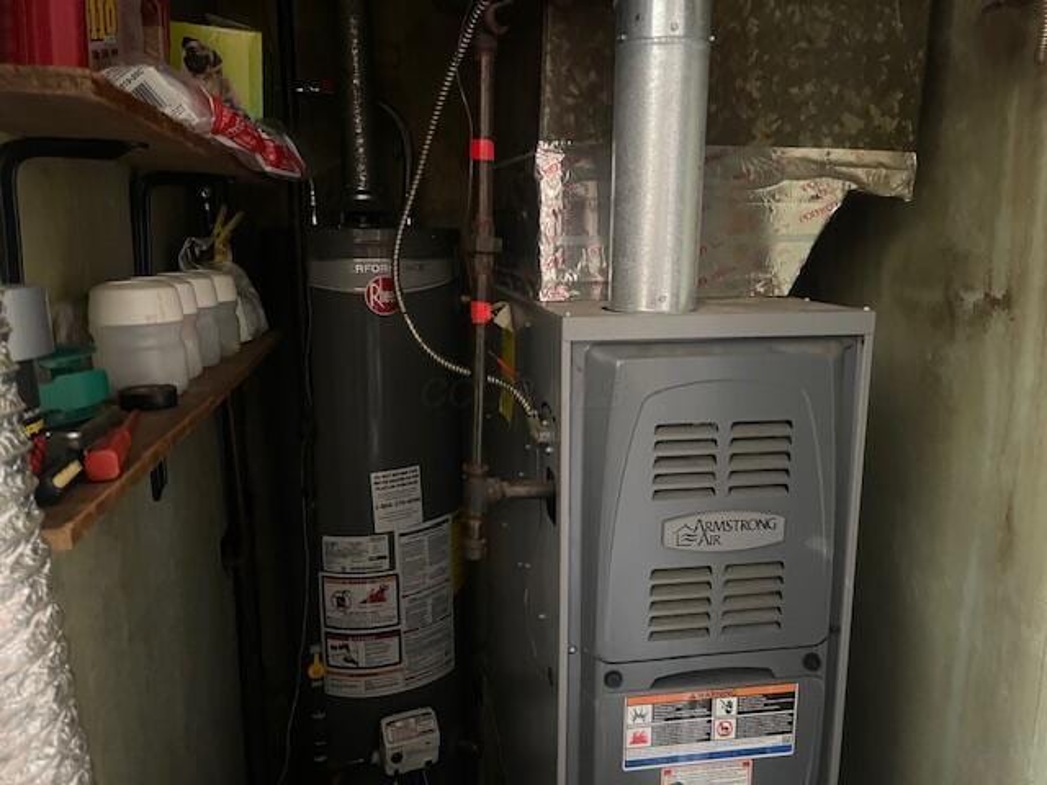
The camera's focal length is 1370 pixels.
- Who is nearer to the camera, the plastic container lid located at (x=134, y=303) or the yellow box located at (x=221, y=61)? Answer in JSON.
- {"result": "plastic container lid"}
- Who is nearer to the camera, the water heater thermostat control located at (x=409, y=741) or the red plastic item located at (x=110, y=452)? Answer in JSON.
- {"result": "red plastic item"}
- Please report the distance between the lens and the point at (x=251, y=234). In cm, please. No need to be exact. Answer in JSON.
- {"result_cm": 246}
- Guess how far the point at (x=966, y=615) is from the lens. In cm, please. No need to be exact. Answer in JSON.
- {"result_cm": 182}
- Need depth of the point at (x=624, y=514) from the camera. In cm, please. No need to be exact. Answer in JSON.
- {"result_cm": 171}
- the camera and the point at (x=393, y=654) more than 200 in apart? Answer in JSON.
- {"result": false}
